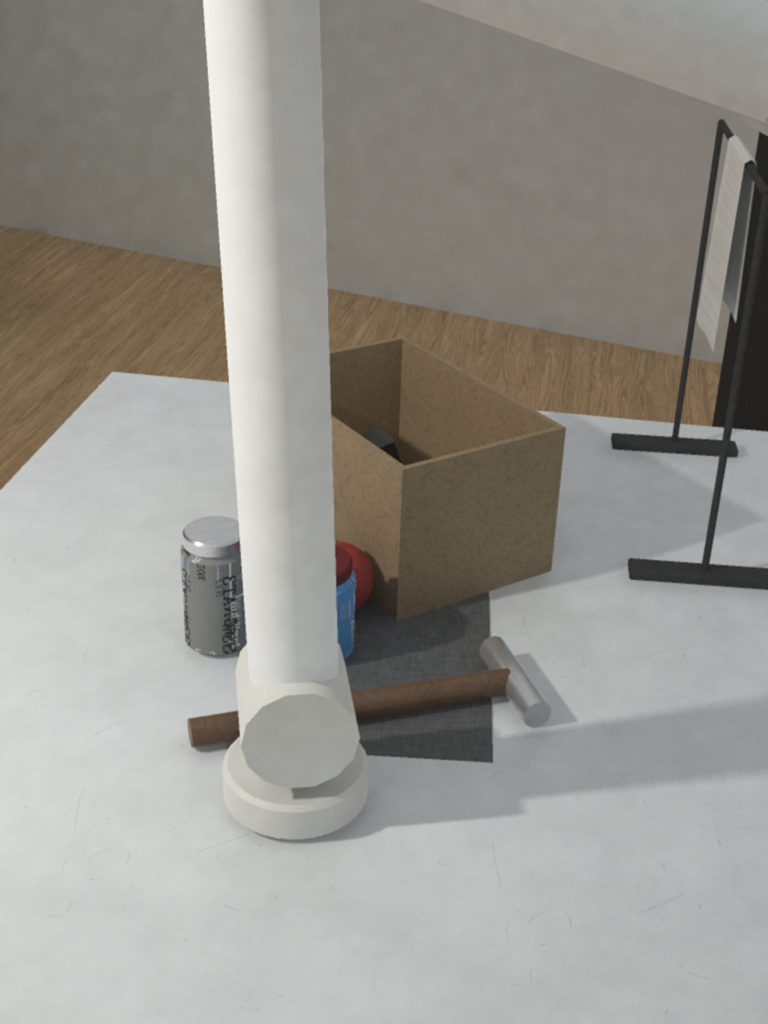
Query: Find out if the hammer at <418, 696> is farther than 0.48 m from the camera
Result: yes
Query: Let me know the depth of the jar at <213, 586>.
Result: I'd estimate 1.21 m.
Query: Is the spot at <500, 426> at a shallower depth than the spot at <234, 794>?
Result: no
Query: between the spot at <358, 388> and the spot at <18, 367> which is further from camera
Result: The spot at <18, 367> sits farther back.
